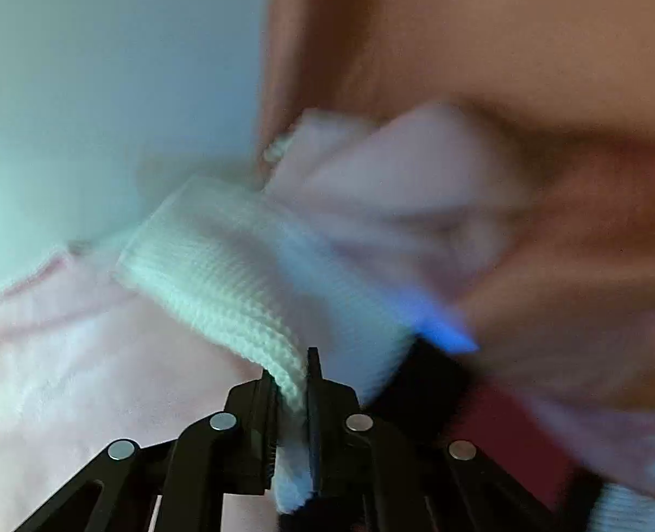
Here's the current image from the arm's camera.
Between the spot at pixel (181,446) and the spot at pixel (180,525), the one closer to the camera is the spot at pixel (180,525).
Between the spot at pixel (48,86) and the spot at pixel (92,165), the one closer to the camera is the spot at pixel (48,86).
Between the spot at pixel (43,322) and the spot at pixel (67,160), the one closer to the camera is the spot at pixel (43,322).
Along the camera's viewing axis, the spot at pixel (216,88) is 8.1 in out.
As the crow flies, the spot at pixel (216,88) to the spot at pixel (180,525) is 9.6 in.
The spot at pixel (48,86) and the spot at pixel (67,160) sit about 2.4 in from each other.
The vector from the spot at pixel (92,165) to the spot at pixel (181,446) has a length of 8.8 in.
